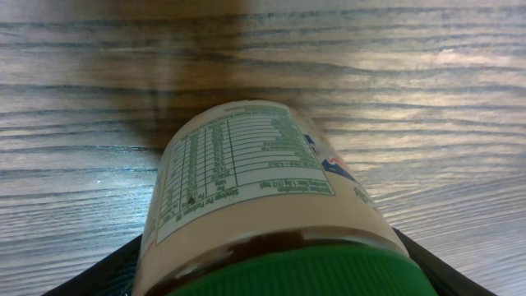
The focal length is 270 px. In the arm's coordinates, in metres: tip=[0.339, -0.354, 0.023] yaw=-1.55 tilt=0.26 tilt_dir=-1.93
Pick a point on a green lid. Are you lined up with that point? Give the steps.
Green lid: at (334, 270)
Going straight down, the gripper lands at: (246, 191)
Error right in the picture ≈ 0.006 m
Error up in the picture ≈ 0.034 m (measured parallel to the ground, though from here the point appears below the landing spot)
Picture right, in the arm's axes = (cos(yaw), sin(yaw)) = (cos(-1.55), sin(-1.55)) = (0.021, -1.000)
Picture up, in the arm's axes = (-sin(yaw), cos(yaw)) = (1.000, 0.021)
Move = error right × picture right + error up × picture up = 0.006 × (0.021, -1.000) + 0.034 × (1.000, 0.021) = (0.034, -0.005) m
Goal = tip + move = (0.339, -0.354) + (0.034, -0.005) = (0.373, -0.359) m
Distance to move = √(0.034² + (-0.005)²) = 0.034 m
Lined up (within 0.02 m)? 0.034 ≥ 0.02, so no
